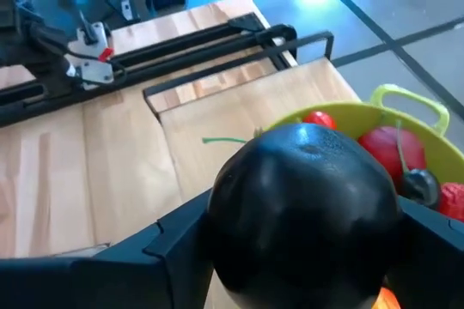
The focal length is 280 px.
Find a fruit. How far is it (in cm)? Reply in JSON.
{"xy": [304, 215], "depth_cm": 7.0}
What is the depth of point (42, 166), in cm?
42.8
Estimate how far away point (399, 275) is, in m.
0.086
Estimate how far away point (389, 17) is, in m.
2.008
